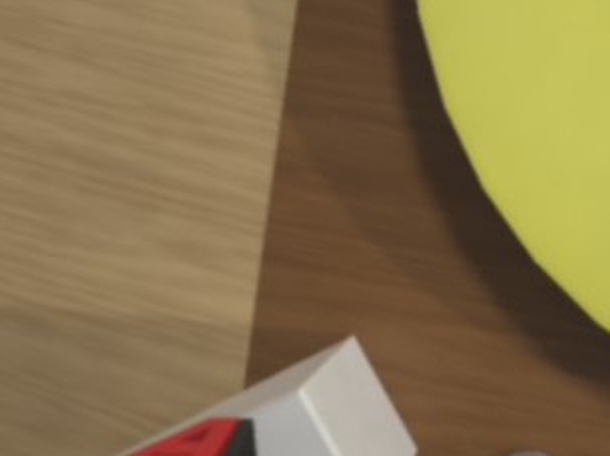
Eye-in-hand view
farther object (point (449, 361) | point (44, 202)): point (44, 202)
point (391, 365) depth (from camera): 9.2 inches
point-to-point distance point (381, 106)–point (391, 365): 3.0 inches
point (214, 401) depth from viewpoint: 10.0 inches
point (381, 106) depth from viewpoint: 8.9 inches
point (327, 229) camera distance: 9.3 inches
